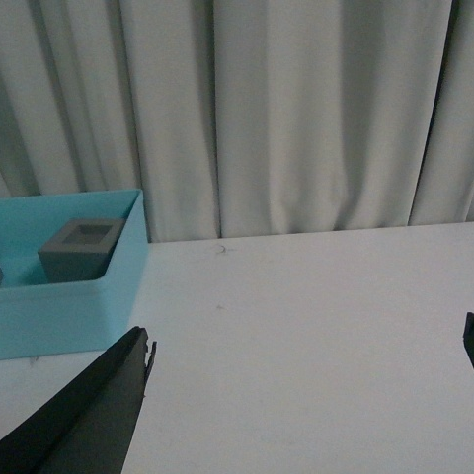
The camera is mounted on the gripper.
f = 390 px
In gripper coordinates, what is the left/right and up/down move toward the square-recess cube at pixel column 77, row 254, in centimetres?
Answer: left by 23.1 cm, down by 18.3 cm
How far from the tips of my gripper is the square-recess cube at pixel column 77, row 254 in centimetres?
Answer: 44.1 cm
